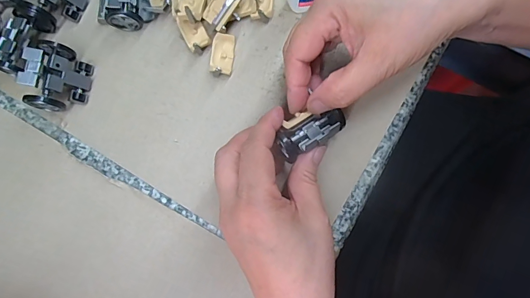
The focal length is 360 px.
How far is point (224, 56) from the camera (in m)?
0.279
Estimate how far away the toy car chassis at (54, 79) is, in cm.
27.1
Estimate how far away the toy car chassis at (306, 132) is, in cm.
24.5
